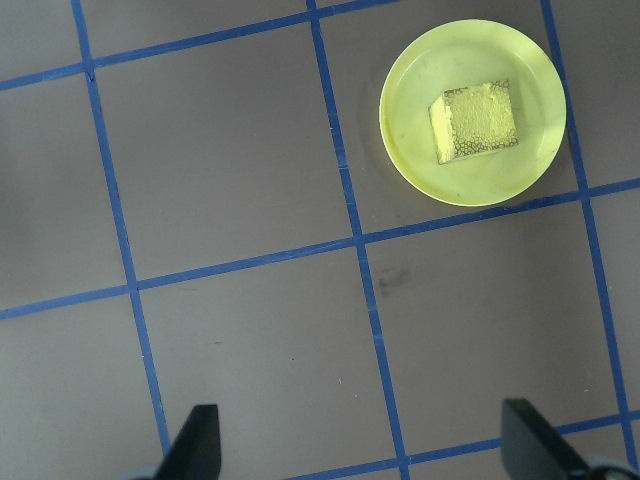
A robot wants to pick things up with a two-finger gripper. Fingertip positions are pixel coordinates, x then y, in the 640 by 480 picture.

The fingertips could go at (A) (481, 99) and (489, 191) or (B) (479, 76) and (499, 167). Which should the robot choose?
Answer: B

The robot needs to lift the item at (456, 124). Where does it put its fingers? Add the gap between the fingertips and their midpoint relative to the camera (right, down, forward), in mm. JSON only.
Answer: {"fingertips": [[456, 83], [474, 170]], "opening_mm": 85, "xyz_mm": [135, -108, 442]}

